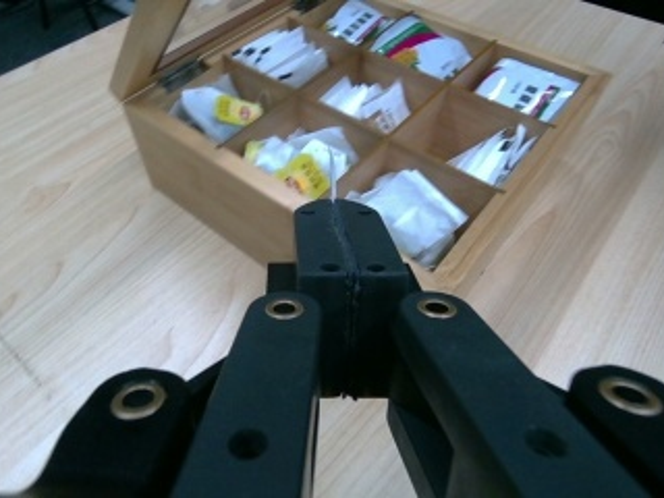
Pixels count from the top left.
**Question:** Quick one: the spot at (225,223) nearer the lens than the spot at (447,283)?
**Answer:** nope

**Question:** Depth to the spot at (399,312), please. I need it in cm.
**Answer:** 8.2 cm, roughly.

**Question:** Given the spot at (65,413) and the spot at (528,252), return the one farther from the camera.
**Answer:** The spot at (528,252), I'd say.

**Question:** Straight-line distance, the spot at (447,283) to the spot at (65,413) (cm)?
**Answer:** Straight line: 21.0 cm.

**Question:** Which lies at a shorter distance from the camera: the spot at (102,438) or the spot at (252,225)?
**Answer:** Looks like the spot at (102,438).

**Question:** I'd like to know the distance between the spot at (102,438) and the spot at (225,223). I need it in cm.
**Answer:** That's roughly 24.4 cm.

